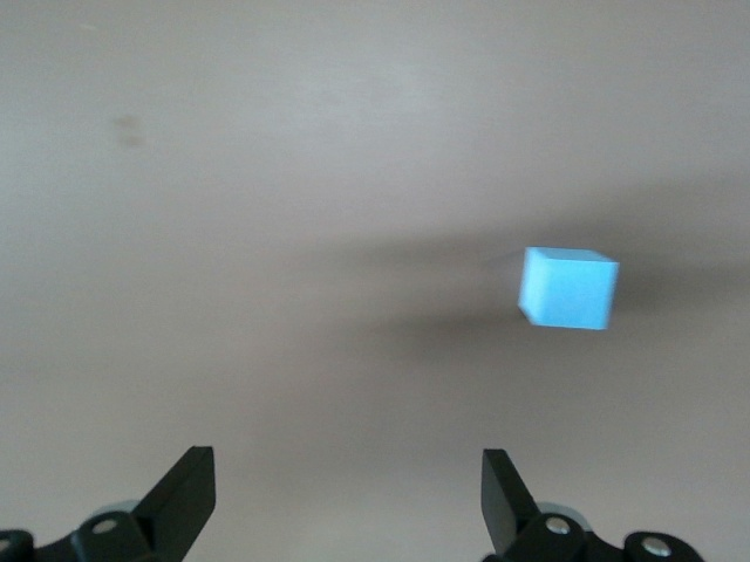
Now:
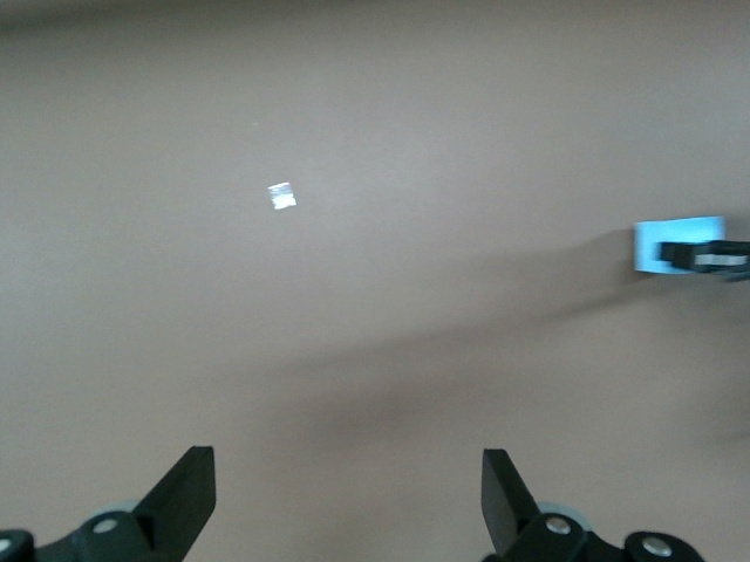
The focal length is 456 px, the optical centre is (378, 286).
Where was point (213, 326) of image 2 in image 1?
[49, 290]
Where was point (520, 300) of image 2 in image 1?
[418, 302]
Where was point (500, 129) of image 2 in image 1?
[411, 70]
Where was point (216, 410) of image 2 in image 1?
[59, 383]
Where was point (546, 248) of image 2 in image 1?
[458, 241]
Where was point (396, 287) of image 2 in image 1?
[263, 269]
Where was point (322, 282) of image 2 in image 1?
[173, 254]
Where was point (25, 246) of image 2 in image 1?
out of view
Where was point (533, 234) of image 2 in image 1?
[443, 221]
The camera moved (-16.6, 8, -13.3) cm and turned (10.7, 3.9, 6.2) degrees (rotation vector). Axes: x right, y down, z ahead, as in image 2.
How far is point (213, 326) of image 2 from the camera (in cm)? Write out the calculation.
Match in image 1: (49, 290)
Lens distortion: small
Without the rotation = (49, 290) rotated by (-10.7, -3.9, -6.2) degrees = (-4, 420)
Shift in x = -4 − 213 = -217 px
Pixels from centre = -4 − 378 = -382 px
Depth = (focal length × move right − pixels from centre × move ahead) / shift = (456 × (-16.6) − (-382) × (-13.3)) / (-217) = (-7569.6 − 5080.6) / (-217) = -12650.2 / (-217) = 58.3 cm
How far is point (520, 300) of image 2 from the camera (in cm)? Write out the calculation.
Match in image 1: (418, 302)
Lens distortion: small
Without the rotation = (418, 302) rotated by (-10.7, -3.9, -6.2) degrees = (394, 386)
Shift in x = 394 − 520 = -126 px
Pixels from centre = 394 − 378 = 16 px
Depth = (focal length × move right − pixels from centre × move ahead) / shift = (456 × (-16.6) − 16 × (-13.3)) / (-126) = (-7569.6 − (-212.8)) / (-126) = -7356.8 / (-126) = 58.4 cm
